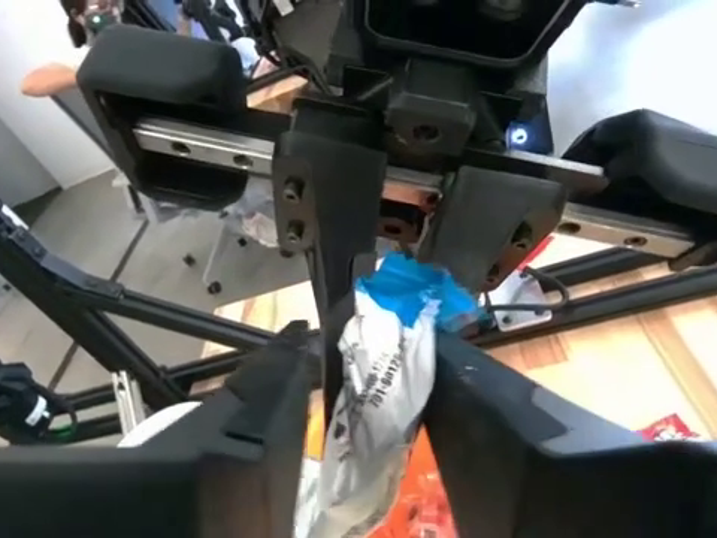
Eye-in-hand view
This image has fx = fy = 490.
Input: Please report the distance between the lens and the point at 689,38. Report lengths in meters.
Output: The depth is 2.394 m.
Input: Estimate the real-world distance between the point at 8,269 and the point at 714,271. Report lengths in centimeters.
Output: My estimate is 64.2 cm.
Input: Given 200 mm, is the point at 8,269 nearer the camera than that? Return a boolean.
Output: false
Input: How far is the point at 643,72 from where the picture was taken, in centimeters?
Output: I'd say 232.7 cm.
